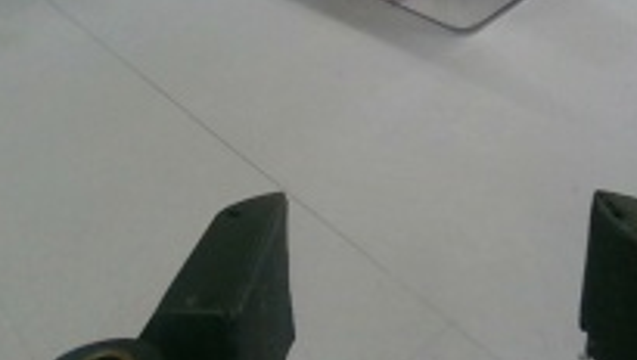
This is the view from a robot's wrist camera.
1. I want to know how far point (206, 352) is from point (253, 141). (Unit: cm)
18.3 cm.
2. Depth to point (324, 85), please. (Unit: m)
0.268 m.
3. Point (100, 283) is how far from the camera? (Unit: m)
0.220 m.
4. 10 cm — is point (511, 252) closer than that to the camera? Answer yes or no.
No.
